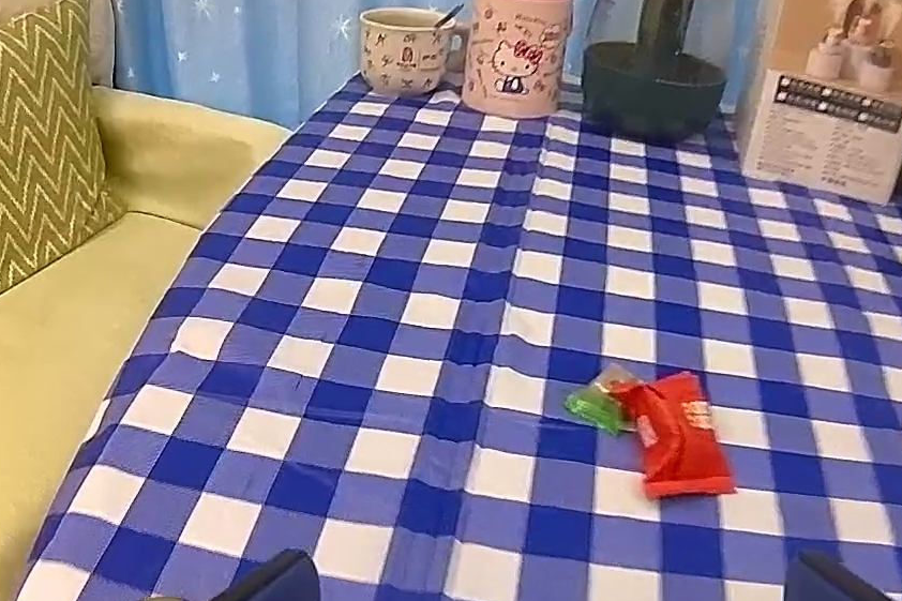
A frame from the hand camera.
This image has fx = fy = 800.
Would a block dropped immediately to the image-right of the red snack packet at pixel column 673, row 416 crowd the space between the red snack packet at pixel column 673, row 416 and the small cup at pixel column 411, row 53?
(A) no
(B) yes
A
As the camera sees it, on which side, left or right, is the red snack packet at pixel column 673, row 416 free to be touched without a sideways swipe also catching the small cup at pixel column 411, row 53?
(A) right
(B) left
A
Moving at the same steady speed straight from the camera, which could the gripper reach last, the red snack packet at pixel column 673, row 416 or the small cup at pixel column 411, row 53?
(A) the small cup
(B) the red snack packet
A
